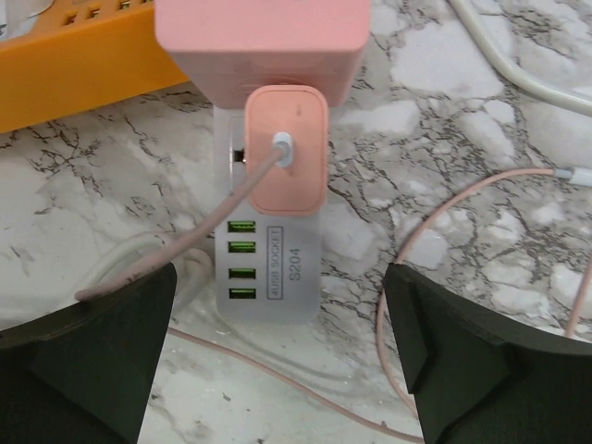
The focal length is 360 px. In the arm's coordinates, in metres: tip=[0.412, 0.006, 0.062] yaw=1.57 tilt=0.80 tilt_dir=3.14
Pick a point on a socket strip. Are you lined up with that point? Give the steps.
Socket strip: pixel (268, 254)
Going straight down, the gripper lands at: (284, 264)
Gap right in the image ≈ -0.007 m
Gap up in the image ≈ 0.005 m
Image right, in the arm's axes = (cos(yaw), sin(yaw)) = (cos(1.57), sin(1.57)) = (0.001, 1.000)
Image up, in the arm's axes = (-sin(yaw), cos(yaw)) = (-1.000, 0.001)
Move = gap right · image right + gap up · image up = -0.007 · (0.001, 1.000) + 0.005 · (-1.000, 0.001) = (-0.005, -0.007) m
Goal = tip + move = (0.412, 0.006) + (-0.005, -0.007) = (0.407, -0.001) m
Length of the move = √((-0.005)² + (-0.007)²) = 0.009 m
Lined up (within 0.02 m)? 0.009 < 0.02, so yes
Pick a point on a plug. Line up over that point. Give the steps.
Plug: pixel (287, 116)
Going straight down, the gripper lands at: (284, 264)
Gap right in the image ≈ 0.003 m
Gap up in the image ≈ 0.057 m
Image right, in the arm's axes = (cos(yaw), sin(yaw)) = (cos(1.57), sin(1.57)) = (0.001, 1.000)
Image up, in the arm's axes = (-sin(yaw), cos(yaw)) = (-1.000, 0.001)
Move = gap right · image right + gap up · image up = 0.003 · (0.001, 1.000) + 0.057 · (-1.000, 0.001) = (-0.057, 0.003) m
Goal = tip + move = (0.412, 0.006) + (-0.057, 0.003) = (0.355, 0.009) m
Length of the move = √((-0.057)² + 0.003²) = 0.057 m
Lined up before the move (within 0.02 m)? 0.057 ≥ 0.02, so no
